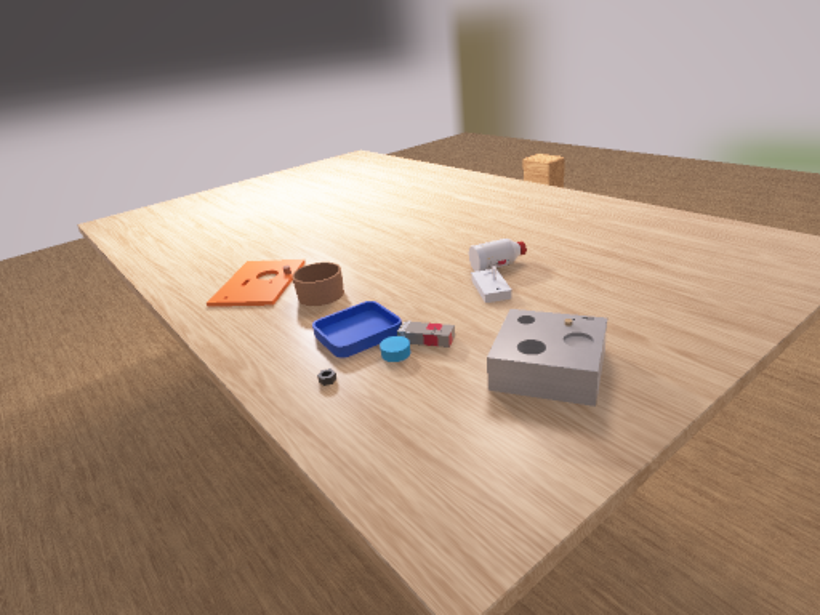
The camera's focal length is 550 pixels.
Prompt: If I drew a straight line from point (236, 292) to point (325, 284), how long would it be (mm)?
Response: 231 mm.

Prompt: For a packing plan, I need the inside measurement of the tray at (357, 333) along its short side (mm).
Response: 112 mm.

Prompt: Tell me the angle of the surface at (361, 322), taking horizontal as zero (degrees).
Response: 1°.

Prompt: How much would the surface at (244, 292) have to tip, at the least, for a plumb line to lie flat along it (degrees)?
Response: 89°.

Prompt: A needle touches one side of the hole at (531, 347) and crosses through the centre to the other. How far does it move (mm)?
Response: 42 mm.

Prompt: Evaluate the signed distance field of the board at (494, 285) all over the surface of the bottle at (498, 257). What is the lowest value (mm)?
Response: 15 mm.

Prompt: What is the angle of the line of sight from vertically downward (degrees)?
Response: 62°.

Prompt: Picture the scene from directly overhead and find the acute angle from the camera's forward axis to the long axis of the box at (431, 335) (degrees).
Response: 68°.

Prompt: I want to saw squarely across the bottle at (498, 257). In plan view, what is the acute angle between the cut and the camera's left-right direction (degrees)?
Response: 74°.

